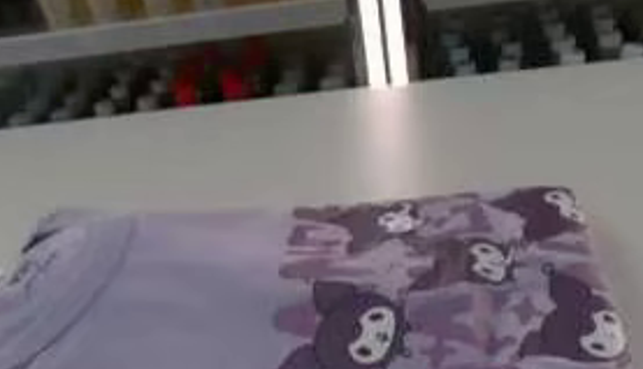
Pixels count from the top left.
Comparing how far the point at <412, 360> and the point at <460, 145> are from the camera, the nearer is the point at <412, 360>.
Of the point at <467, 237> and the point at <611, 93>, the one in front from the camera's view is the point at <467, 237>.
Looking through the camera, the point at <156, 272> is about 35.1 centimetres away.
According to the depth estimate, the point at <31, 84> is 139.2 centimetres from the camera.
